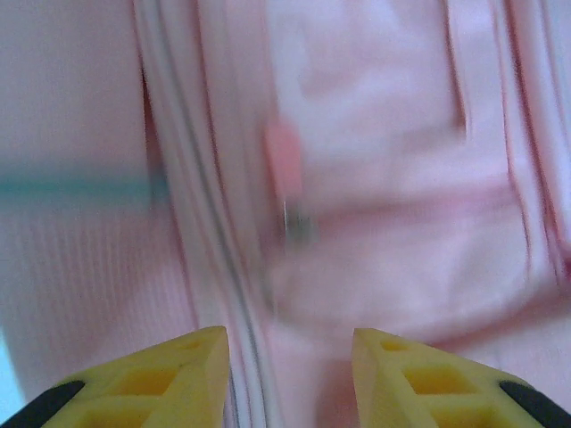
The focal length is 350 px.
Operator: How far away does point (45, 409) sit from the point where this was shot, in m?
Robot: About 0.056 m
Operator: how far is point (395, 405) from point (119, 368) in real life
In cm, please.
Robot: About 5.2 cm
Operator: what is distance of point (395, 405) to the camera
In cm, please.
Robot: About 6.2 cm
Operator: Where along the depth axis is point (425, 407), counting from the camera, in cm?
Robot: About 5.7 cm
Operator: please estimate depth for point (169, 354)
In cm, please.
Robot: About 7.4 cm
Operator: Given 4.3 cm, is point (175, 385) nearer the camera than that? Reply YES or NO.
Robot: NO
